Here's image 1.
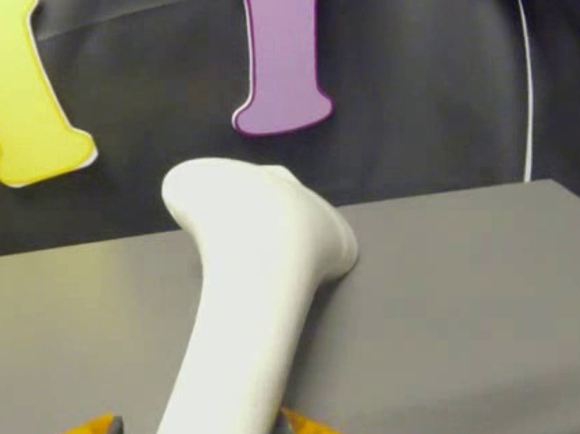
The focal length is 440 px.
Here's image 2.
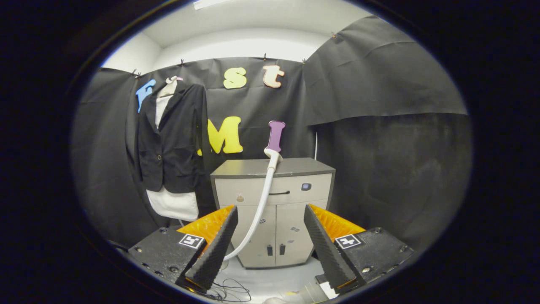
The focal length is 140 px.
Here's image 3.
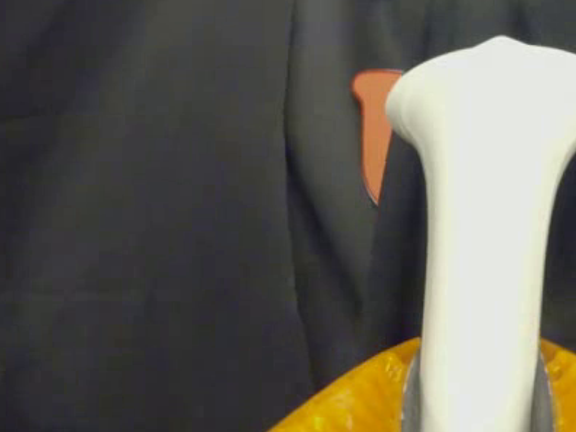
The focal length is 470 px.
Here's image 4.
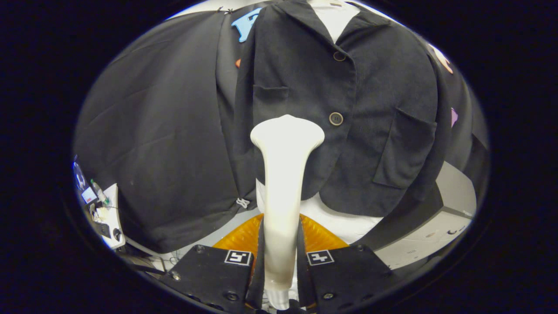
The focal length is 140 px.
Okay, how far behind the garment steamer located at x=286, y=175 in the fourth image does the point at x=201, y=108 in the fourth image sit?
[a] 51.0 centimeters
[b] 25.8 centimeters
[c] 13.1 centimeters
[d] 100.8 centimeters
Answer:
[a] 51.0 centimeters
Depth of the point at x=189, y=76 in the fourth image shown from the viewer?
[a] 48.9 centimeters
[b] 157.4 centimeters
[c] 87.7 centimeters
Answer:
[a] 48.9 centimeters
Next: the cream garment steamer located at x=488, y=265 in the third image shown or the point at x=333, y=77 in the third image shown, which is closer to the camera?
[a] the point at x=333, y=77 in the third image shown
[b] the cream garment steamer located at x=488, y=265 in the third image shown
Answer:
[b] the cream garment steamer located at x=488, y=265 in the third image shown
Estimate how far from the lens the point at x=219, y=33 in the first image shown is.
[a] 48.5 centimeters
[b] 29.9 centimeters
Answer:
[a] 48.5 centimeters
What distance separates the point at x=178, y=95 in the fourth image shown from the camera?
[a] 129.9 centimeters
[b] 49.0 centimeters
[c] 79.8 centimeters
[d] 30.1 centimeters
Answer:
[b] 49.0 centimeters
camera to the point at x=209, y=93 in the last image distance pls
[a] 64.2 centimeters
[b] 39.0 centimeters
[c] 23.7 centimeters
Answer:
[a] 64.2 centimeters
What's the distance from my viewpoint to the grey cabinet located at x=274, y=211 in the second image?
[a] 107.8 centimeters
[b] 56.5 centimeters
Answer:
[b] 56.5 centimeters
